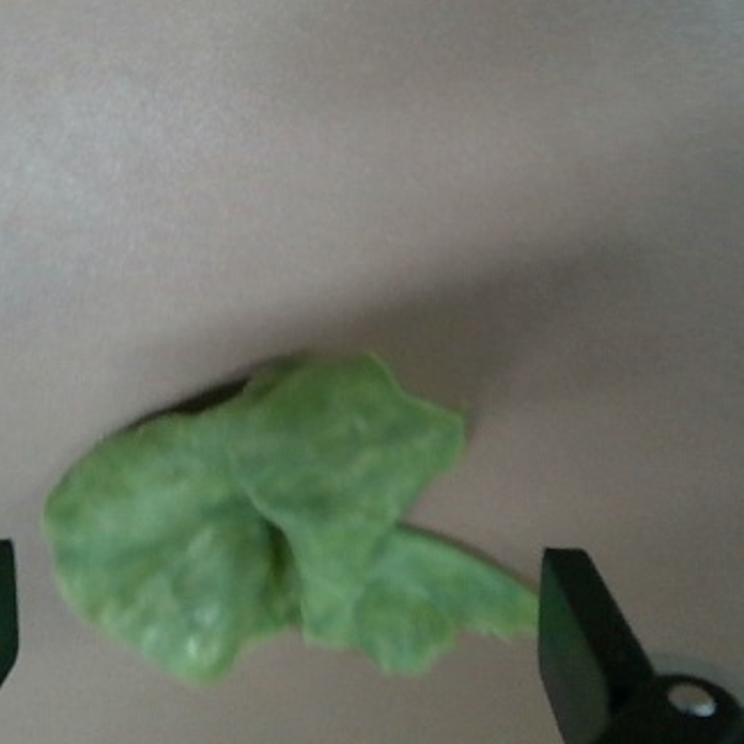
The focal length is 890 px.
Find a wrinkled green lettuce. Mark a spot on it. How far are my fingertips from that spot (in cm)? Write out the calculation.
Where the fingertips would meet: at (279, 592), depth ≈ 16.4 cm
Wrinkled green lettuce: at (233, 522), depth ≈ 23.0 cm
Forward = object depth − fingertip depth = 23.0 − 16.4 = 6.6 cm
Right of the fingertips ≈ -1.6 cm
Down from the fingertips ≈ 0.7 cm
Total distance = √(forward² + right² + down²) = √(6.6² + (-1.6)² + 0.7²) = 6.8 cm
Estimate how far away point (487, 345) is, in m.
0.241
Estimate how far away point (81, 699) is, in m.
0.260
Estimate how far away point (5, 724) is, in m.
0.261
